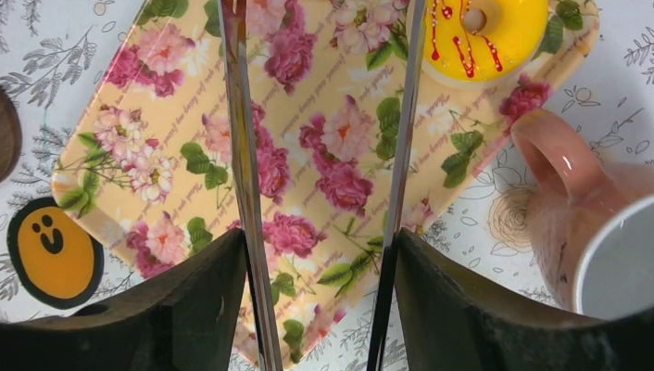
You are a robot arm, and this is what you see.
**Do you think the smiley coaster at 54,249 or the flowered tray at 333,155 is closer to the camera?**
flowered tray

**Do you think the point at 506,6 or the point at 152,186 is closer to the camera?**
point at 506,6

**Work out how far the point at 182,43 is from the camera's viewpoint. (Unit: cm) Leave out the unit.**
24.6

**Estimate the distance from the camera to the point at 29,57. (Unit: cm) Leave out the unit.**
26.9

**the depth at the point at 136,57 (cm)? Leave out the unit.**
24.9

**Let me know the depth of the point at 273,104. (Unit: cm) Leave out the unit.**
24.5

